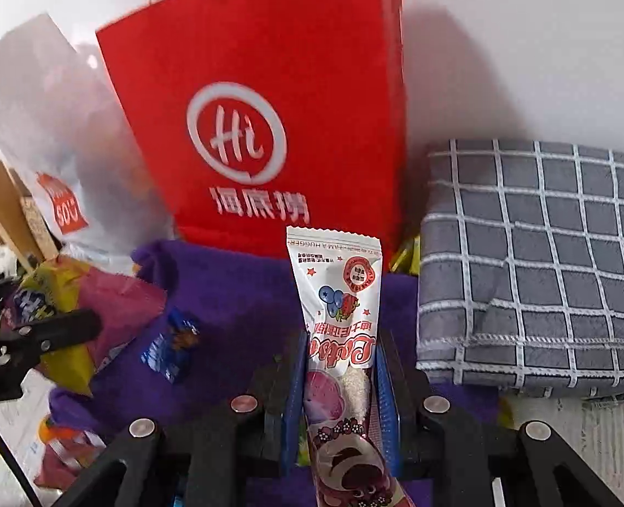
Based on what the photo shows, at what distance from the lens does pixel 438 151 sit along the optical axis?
301 mm

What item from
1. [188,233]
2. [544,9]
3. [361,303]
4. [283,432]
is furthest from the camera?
[188,233]

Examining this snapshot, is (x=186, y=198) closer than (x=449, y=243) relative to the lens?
No

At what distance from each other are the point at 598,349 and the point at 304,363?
221 millimetres

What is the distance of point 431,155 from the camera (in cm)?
30.3

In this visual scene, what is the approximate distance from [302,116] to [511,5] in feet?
0.730

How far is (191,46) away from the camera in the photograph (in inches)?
7.37

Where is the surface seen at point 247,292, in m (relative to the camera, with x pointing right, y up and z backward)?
(-0.063, -0.038, -0.320)

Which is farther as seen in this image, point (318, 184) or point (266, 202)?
point (266, 202)

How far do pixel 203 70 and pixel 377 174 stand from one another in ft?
0.470

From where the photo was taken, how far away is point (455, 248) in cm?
24.0

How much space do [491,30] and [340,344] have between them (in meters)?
0.300

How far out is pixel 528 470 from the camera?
4.8 centimetres

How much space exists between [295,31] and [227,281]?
0.780ft

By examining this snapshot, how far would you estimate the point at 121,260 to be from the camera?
39.6 centimetres

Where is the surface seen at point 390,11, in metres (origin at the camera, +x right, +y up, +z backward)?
(0.044, 0.148, -0.162)

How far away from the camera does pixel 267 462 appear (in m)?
0.063

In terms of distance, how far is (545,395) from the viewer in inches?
7.46

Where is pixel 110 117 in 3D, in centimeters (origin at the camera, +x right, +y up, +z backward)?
(-22.1, 14.5, -29.6)

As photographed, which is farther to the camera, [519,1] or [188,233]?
[188,233]

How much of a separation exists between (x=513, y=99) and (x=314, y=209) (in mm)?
224

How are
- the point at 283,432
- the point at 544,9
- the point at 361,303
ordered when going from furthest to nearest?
the point at 544,9 → the point at 361,303 → the point at 283,432

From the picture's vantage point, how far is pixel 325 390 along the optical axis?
98 millimetres
